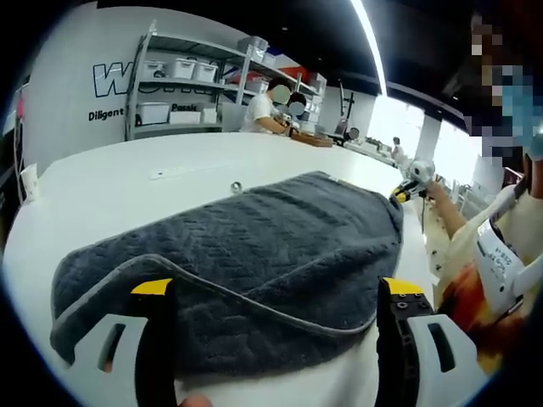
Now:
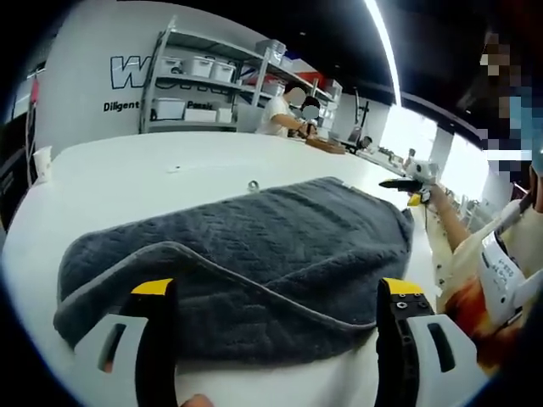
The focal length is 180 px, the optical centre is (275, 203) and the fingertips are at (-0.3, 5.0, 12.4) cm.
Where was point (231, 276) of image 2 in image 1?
[210, 287]
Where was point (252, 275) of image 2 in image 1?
[234, 282]
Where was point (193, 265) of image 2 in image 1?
[174, 277]
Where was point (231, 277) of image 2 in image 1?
[210, 287]
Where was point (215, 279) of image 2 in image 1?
[195, 290]
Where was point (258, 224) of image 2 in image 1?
[240, 227]
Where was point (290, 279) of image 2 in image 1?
[273, 286]
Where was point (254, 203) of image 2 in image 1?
[237, 205]
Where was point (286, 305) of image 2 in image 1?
[267, 314]
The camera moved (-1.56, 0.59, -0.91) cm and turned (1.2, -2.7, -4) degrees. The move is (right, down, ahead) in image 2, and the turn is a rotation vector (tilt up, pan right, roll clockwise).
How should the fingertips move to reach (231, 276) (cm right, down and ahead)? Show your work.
In image 1: (210, 287)
Lens distortion: too large to triangulate
Estimated depth ≈ 15.1 cm
Right of the camera ≈ -4.0 cm
Down from the camera ≈ 6.7 cm
Offset = (right, down, depth) - fingertips = (-4.0, 6.7, 15.1) - (-0.3, 5.0, 12.4) = (-3.7, 1.7, 2.7) cm
Between the fingers? no
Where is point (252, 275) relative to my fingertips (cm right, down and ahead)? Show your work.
In image 1: (234, 282)
Lens distortion: too large to triangulate
Estimated depth ≈ 17.1 cm
Right of the camera ≈ -2.3 cm
Down from the camera ≈ 7.2 cm
Offset = (right, down, depth) - fingertips = (-2.3, 7.2, 17.1) - (-0.3, 5.0, 12.4) = (-2.0, 2.2, 4.7) cm
Between the fingers? no
